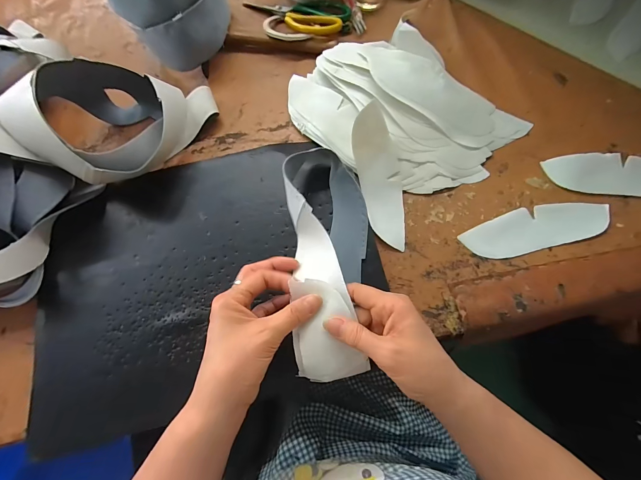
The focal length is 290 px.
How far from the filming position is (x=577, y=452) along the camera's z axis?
0.89 m

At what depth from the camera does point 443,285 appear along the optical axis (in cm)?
37.2

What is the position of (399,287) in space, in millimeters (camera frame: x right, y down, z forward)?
(100, 60, 374)

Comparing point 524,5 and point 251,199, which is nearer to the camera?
point 251,199

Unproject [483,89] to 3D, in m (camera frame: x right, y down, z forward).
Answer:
(0.264, -0.244, 0.478)

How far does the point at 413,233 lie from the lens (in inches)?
15.56

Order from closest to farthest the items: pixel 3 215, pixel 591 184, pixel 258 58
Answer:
pixel 3 215 < pixel 591 184 < pixel 258 58

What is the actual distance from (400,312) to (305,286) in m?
0.09

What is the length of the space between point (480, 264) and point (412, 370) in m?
0.21

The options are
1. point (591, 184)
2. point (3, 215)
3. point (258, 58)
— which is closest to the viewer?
point (3, 215)

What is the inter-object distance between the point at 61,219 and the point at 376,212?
41.3 centimetres

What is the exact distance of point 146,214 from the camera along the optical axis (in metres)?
0.39

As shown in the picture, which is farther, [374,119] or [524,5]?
[524,5]

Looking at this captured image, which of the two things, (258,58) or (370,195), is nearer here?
(370,195)

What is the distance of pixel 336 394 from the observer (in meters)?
0.43

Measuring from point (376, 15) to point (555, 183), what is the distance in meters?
0.41

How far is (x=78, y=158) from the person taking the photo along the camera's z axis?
32.3 centimetres

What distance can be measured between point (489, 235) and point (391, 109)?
0.21 meters

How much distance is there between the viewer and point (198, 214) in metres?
0.38

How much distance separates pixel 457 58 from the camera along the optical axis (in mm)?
489

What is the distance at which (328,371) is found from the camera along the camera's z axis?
0.27 m

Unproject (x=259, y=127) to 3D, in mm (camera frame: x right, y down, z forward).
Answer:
(-94, -173, 452)

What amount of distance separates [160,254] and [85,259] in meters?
0.10
